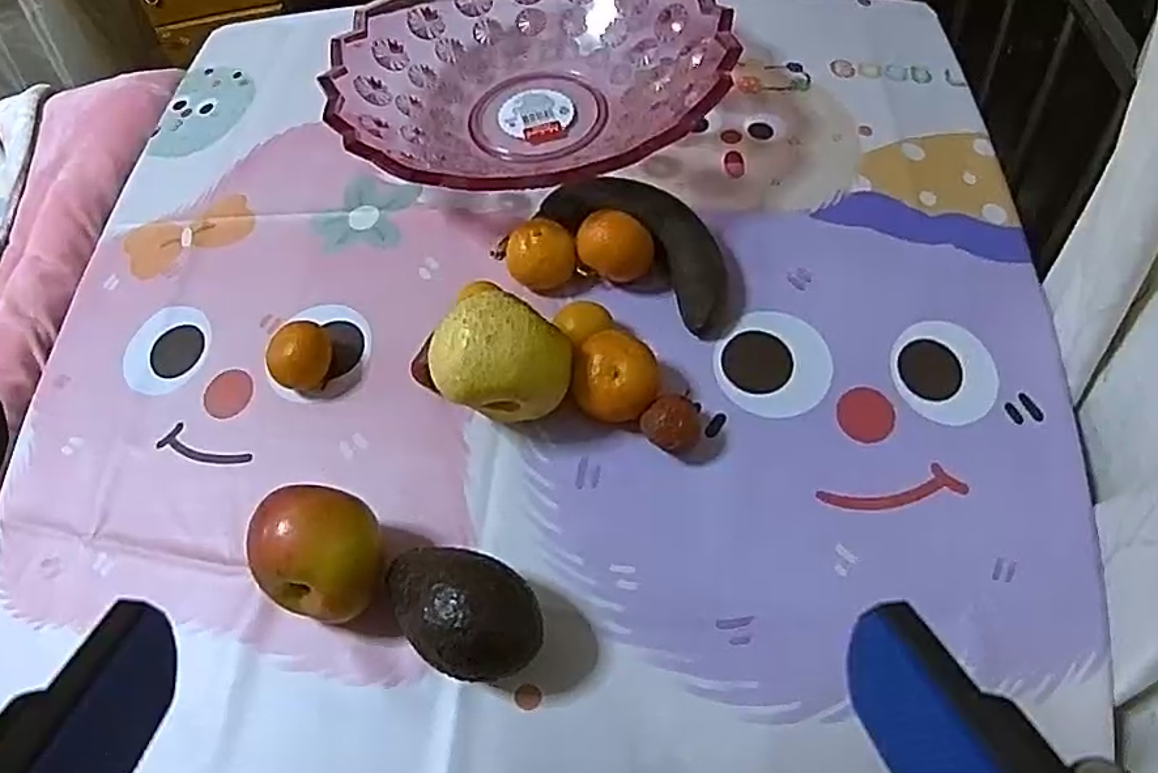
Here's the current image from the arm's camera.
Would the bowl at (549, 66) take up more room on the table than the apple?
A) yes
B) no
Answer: A
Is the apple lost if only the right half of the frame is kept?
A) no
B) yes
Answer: B
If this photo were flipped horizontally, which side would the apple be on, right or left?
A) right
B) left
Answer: A
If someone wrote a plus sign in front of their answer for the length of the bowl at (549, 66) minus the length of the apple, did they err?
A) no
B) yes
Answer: A
